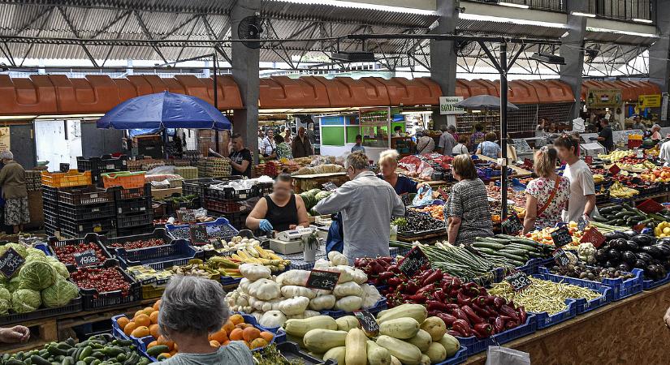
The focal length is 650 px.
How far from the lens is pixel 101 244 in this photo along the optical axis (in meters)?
6.07

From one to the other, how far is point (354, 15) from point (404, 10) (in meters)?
1.70

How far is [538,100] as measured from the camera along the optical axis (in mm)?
21531

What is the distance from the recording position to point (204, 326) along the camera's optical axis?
2.21 meters

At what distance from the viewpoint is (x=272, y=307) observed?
3.97 meters

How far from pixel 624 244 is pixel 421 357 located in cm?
285

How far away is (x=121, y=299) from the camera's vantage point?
4.97m

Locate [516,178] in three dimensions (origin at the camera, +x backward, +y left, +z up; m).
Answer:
(-12.19, -3.44, 0.08)

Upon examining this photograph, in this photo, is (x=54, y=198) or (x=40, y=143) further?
(x=40, y=143)

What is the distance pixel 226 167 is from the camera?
11.9 m

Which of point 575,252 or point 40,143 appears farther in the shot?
point 40,143

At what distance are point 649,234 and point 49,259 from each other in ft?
17.3

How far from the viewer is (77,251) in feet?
19.5

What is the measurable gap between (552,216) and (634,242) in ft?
3.62

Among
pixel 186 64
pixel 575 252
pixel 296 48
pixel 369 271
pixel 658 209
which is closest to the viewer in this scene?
pixel 369 271

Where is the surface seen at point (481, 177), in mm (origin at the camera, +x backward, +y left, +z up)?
(-12086, -2739, 99)

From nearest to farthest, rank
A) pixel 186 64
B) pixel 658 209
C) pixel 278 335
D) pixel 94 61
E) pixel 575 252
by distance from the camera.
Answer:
pixel 278 335, pixel 575 252, pixel 658 209, pixel 94 61, pixel 186 64

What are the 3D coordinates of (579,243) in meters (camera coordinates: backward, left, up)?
(-5.84, -2.21, -0.56)

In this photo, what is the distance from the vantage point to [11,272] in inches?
181

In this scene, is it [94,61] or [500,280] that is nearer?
[500,280]

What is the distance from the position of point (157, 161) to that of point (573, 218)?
330 inches

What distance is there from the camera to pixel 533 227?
6574 mm

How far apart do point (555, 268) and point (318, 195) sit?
184 inches
